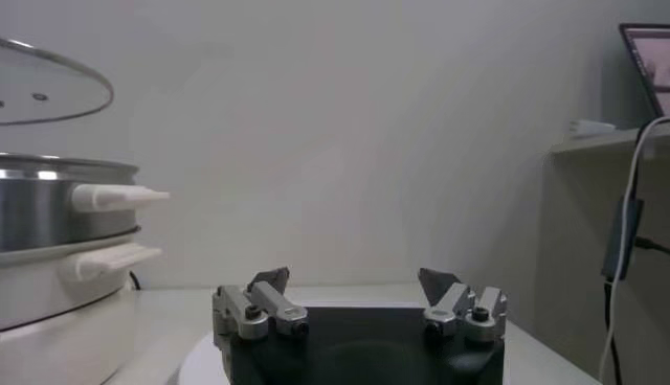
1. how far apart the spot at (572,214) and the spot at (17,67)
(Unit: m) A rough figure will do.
Approx. 1.16 metres
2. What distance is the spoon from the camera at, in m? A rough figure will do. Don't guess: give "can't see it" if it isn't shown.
can't see it
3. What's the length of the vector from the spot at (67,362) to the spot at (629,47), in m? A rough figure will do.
Approx. 1.02 metres
